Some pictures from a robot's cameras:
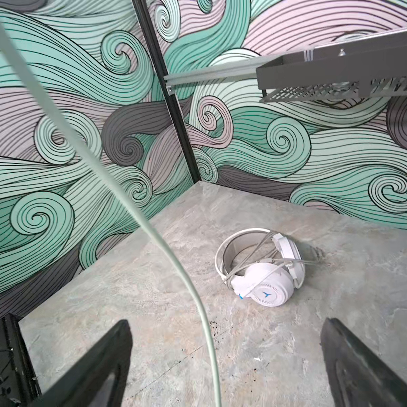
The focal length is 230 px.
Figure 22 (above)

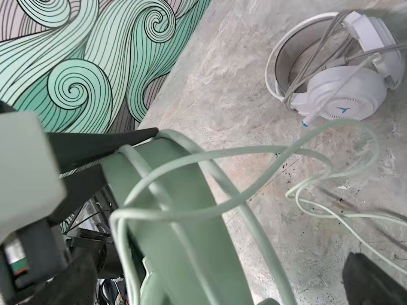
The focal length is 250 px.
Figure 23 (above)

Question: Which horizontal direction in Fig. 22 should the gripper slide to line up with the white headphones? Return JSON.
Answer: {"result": "right"}

